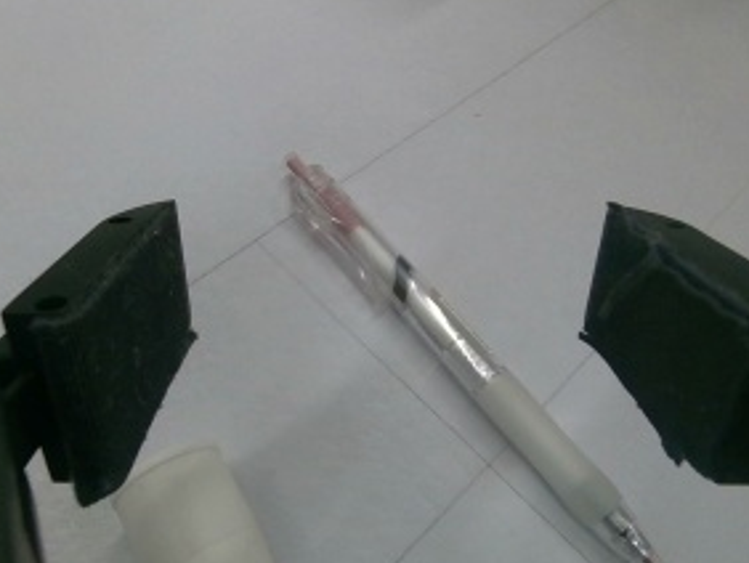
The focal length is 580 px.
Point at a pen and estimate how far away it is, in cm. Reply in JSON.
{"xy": [588, 492], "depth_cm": 13.4}
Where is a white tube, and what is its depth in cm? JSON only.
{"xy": [195, 540], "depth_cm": 11.0}
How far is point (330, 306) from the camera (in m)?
0.162
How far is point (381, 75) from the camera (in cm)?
21.5
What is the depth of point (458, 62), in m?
0.221
